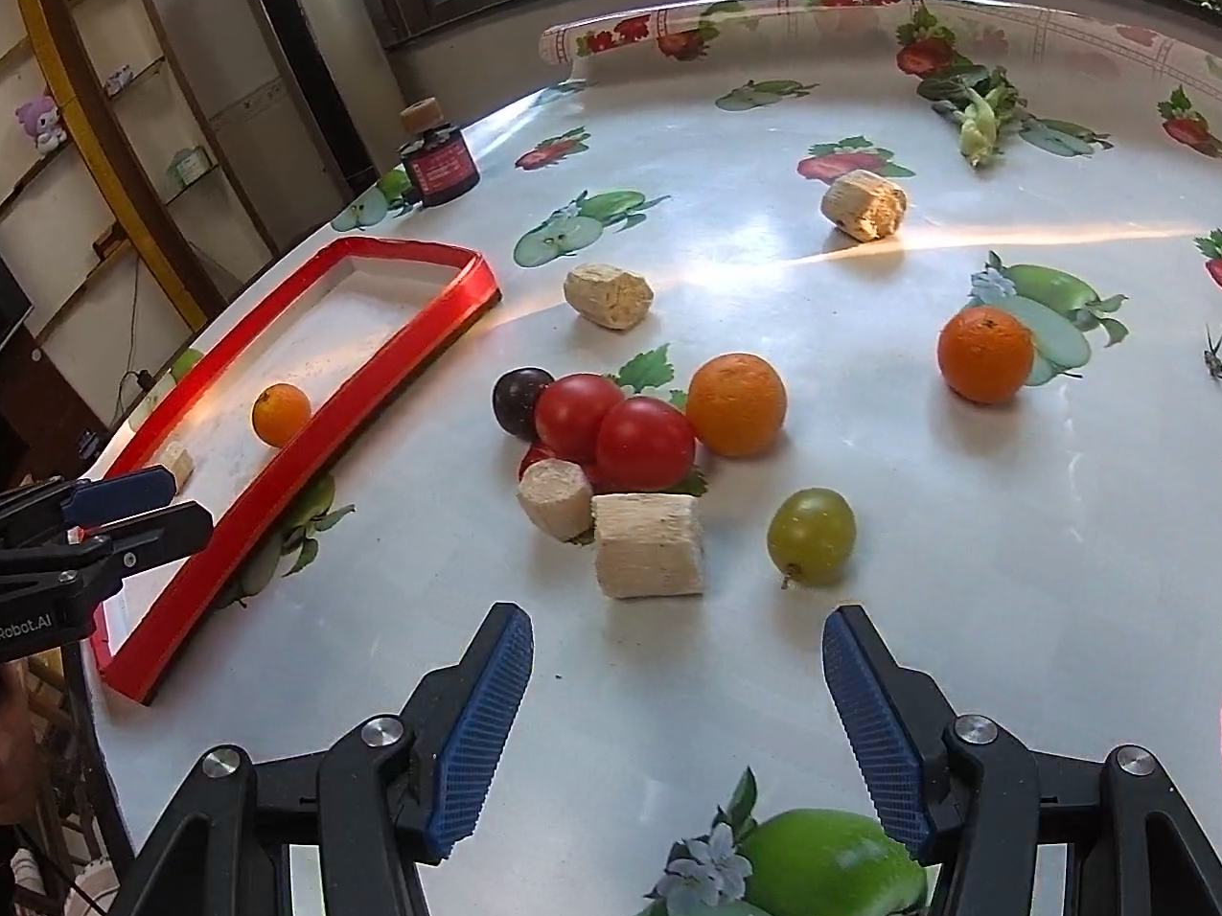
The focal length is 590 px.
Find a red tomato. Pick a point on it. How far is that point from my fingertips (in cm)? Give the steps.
Where the fingertips would meet: pixel (678, 625), depth ≈ 12.9 cm
Red tomato: pixel (645, 448), depth ≈ 18.9 cm
Forward = object depth − fingertip depth = 18.9 − 12.9 = 6.0 cm
Right of the fingertips ≈ -1.0 cm
Down from the fingertips ≈ -4.1 cm
Total distance = √(forward² + right² + down²) = √(6.0² + (-1.0)² + (-4.1)²) = 7.3 cm
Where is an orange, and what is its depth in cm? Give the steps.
Location: (735, 401)
Opposite edges: (736, 354), (736, 456)
Span in pixels = 456 − 354 = 102 px
Physical span ≈ 3.4 cm
Distance = focal length × physical span / span in pixels = 590 × 3.4 / 102 = 19.7 cm
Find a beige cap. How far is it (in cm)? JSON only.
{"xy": [421, 116], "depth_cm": 39.2}
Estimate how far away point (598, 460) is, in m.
0.199
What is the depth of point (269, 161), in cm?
161.3
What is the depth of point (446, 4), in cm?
151.8
